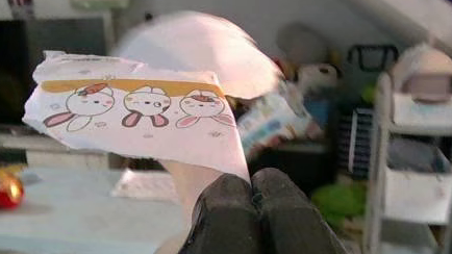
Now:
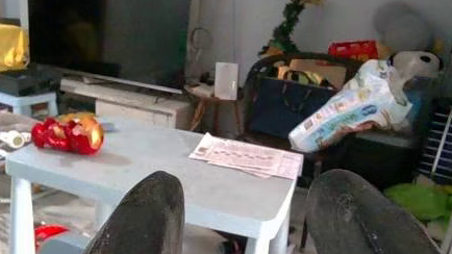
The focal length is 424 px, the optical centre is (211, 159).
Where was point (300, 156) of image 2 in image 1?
hidden
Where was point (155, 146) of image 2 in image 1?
[78, 189]
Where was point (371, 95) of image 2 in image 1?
[274, 112]
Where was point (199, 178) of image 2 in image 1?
[120, 214]
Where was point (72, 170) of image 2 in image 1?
out of view
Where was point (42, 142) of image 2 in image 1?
out of view
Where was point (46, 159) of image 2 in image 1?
out of view
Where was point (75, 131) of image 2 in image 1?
out of view
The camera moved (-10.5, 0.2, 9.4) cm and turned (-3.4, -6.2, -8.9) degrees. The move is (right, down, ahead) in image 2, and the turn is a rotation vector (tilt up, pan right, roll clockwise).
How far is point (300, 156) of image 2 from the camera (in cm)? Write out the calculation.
Same point in image 1: hidden, so can't triangulate
Estimated depth ≈ 127.3 cm
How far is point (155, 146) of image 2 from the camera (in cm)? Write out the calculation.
Same point in image 1: (78, 189)
Lens distortion: small
Without the rotation = (78, 189) rotated by (3.4, 6.2, 8.9) degrees = (126, 147)
Shift in x = 126 - 155 = -29 px
Pixels from centre = 126 - 211 = -85 px
Depth = (focal length · move right - pixels from centre · move ahead) / shift = (424 · (-10.5) - (-85) · 9.4) / (-29) = (-4452 - (-799)) / (-29) = -3653 / (-29) = 126.0 cm
